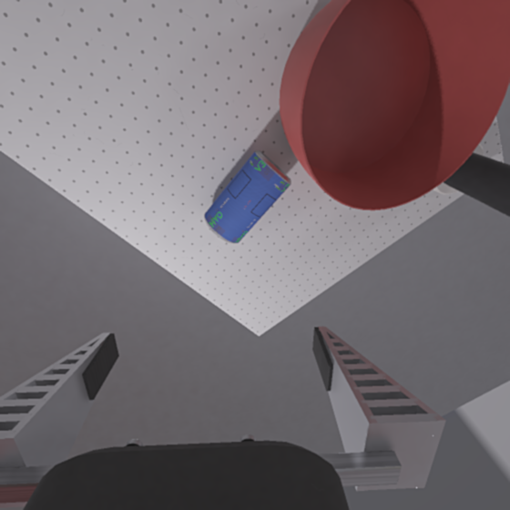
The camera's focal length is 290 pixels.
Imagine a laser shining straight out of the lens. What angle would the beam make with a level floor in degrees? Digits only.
54
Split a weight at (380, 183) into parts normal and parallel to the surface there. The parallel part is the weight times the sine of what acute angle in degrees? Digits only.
84
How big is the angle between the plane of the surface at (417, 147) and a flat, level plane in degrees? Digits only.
82
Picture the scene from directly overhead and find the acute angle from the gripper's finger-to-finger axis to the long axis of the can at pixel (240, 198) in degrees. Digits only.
48
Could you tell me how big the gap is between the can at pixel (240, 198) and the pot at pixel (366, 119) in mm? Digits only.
23
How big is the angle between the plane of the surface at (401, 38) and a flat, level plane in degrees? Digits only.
0
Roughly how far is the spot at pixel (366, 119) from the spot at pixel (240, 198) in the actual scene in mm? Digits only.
215
